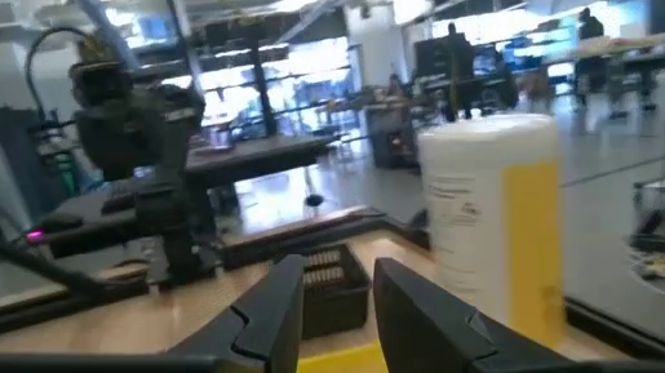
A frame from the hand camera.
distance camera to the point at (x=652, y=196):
115.9 inches
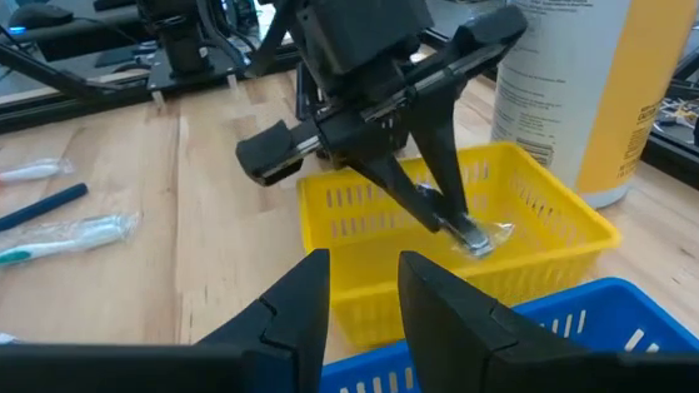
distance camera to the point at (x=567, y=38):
9.5 inches
